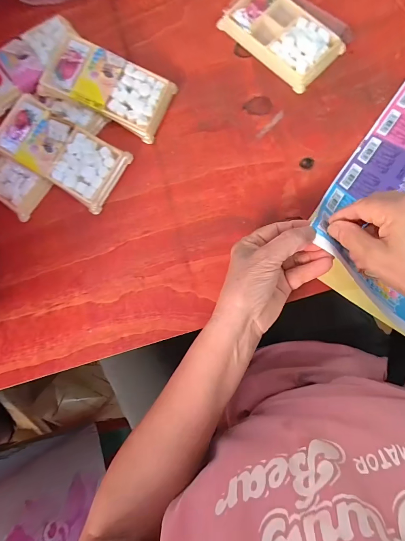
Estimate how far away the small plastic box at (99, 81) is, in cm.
33.6
